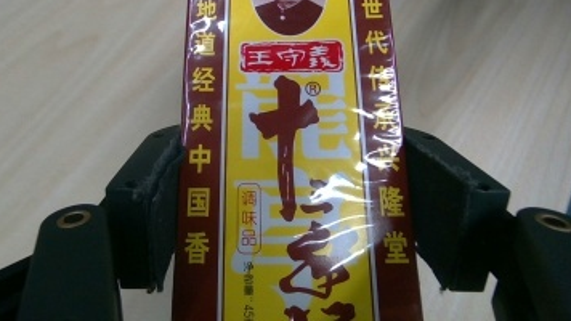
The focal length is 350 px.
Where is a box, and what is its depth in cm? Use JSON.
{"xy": [294, 252], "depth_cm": 7.4}
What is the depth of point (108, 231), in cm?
6.0
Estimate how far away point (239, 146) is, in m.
0.08
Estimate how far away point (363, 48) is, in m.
0.09
